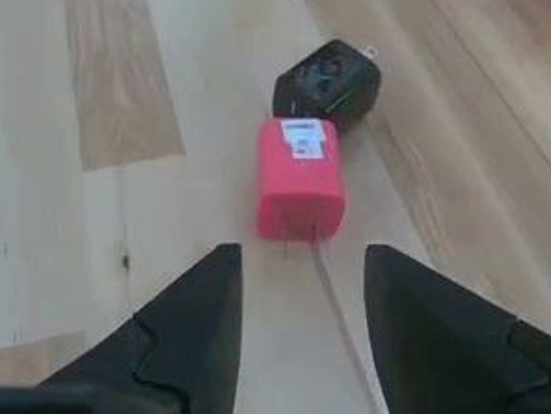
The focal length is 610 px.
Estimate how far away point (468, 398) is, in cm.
6.7
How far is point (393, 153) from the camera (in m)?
0.282
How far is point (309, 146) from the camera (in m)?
0.239
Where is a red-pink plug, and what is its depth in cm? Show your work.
Position in the image: (302, 187)
Edges: (301, 120), (301, 239)
Size in the image = 239 − 120 = 119 px
True size ≈ 4.8 cm
Depth = focal length × true size / size in the image = 610 × 4.8 / 119 = 24.6 cm
